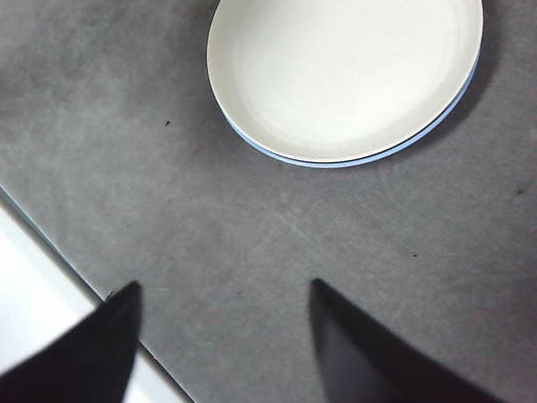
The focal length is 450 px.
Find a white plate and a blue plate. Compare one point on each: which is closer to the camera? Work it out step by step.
White plate: at (346, 46), depth ≈ 36.6 cm
Blue plate: at (351, 161), depth ≈ 32.4 cm
Depths: 32.4 < 36.6
Closer to the camera: blue plate
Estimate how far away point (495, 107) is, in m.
0.320
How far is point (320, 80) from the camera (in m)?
0.365
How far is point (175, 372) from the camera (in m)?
0.341
